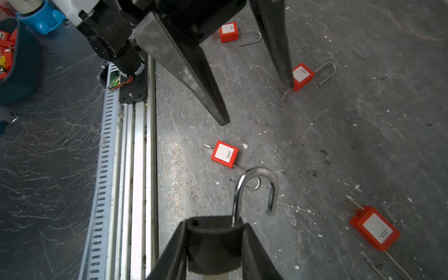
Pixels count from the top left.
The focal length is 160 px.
(1) How long would a straight line from the black padlock near x=213, y=242 to the spot at x=96, y=143 be (mm)? No need to be exact. Answer in JSON.
Solution: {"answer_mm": 406}
(2) Who's closer to the camera, the black padlock near x=213, y=242 or the spot at x=102, y=77? Answer in JSON.
Solution: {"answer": "black padlock near x=213, y=242"}
(3) Work out how far the spot at x=337, y=203 is from the camera's viewpoint. (Unit: mm) No need to be exact. Answer in JSON.
Solution: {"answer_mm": 274}
(4) Along the optical axis, what's the offset from the spot at x=244, y=150 to the spot at x=147, y=79 (mm)? No need to be exact. Answer in JSON.
Solution: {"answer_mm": 89}
